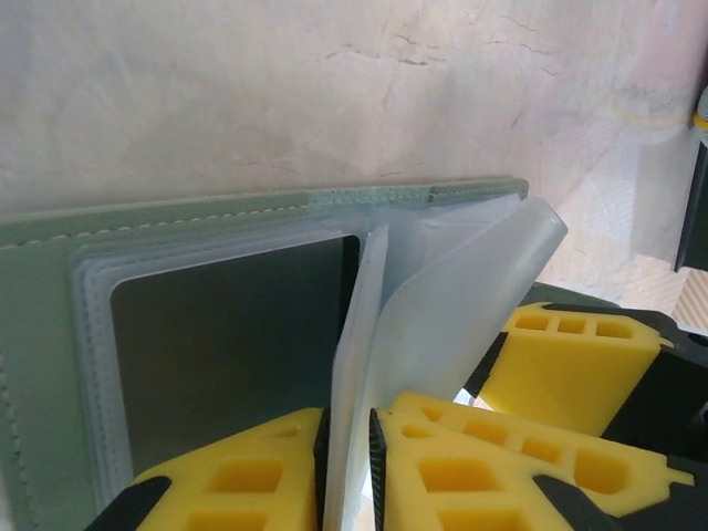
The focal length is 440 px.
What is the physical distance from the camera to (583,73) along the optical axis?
168 mm

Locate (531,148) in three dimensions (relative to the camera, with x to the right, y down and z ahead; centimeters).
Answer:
(6.8, -4.4, 16.0)

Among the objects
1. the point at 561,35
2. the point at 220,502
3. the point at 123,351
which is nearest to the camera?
the point at 220,502

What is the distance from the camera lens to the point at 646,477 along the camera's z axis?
0.268ft

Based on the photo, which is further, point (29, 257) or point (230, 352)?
point (230, 352)

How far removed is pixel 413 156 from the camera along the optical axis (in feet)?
0.384

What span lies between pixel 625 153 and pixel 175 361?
0.248 metres

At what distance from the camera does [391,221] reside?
4.54 inches

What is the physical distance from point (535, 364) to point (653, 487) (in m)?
0.060

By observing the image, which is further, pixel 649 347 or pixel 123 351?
pixel 649 347

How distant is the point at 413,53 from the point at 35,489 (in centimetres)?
11.8

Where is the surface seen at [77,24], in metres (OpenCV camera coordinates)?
(-0.038, -0.034, 0.060)

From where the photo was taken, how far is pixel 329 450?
0.081m

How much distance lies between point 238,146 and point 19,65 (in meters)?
0.034

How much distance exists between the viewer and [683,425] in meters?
0.122

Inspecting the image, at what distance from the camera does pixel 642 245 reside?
32.3 centimetres

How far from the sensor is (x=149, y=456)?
8.8 cm

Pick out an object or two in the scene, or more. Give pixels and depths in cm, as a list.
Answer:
- card holder [44, 332]: 6.9 cm
- dark grey card [232, 354]: 9.5 cm
